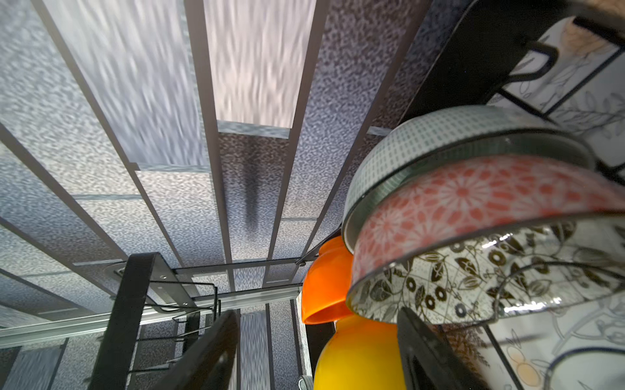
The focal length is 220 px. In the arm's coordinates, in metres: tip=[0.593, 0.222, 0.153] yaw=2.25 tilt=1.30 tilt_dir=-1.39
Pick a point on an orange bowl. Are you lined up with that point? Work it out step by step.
Orange bowl: at (326, 282)
Where the gripper would land if it went straight down: (517, 288)
Offset right in the picture ≈ -0.080 m
Offset up in the picture ≈ -0.015 m (measured in the arm's xy plane; from this camera angle, the point appears above the landing spot)
Picture right, in the arm's axes = (cos(yaw), sin(yaw)) = (cos(2.25), sin(2.25)) = (-0.628, 0.778)
Picture up, in the arm's axes = (-sin(yaw), cos(yaw)) = (-0.778, -0.628)
Move = offset right * picture right + offset up * picture up = -0.080 * (-0.628, 0.778) + (-0.015) * (-0.778, -0.628) = (0.062, -0.053) m
New position = tip + move = (0.593, 0.222) + (0.062, -0.053) = (0.655, 0.169) m
Length of the move = sqrt(0.062^2 + (-0.053)^2) = 0.082 m
Lined up (within 0.02 m)? 0.082 >= 0.02, so no
